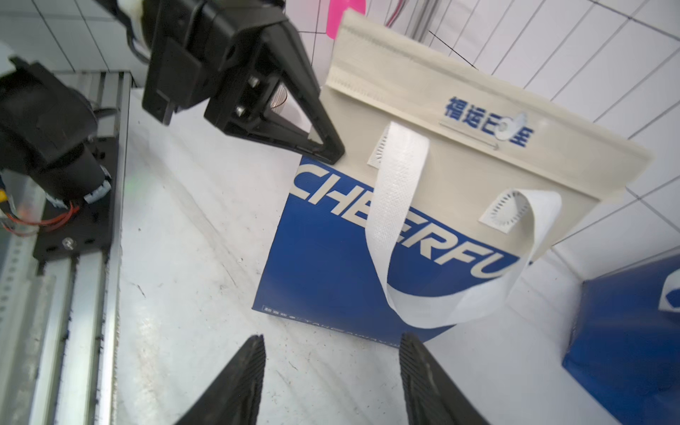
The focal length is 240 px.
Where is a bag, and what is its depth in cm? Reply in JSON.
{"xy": [487, 170], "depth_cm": 15.3}
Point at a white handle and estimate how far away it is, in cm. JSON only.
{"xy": [383, 227], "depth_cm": 16.2}
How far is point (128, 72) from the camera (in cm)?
50.9
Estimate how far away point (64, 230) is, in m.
0.304
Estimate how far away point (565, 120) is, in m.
0.131
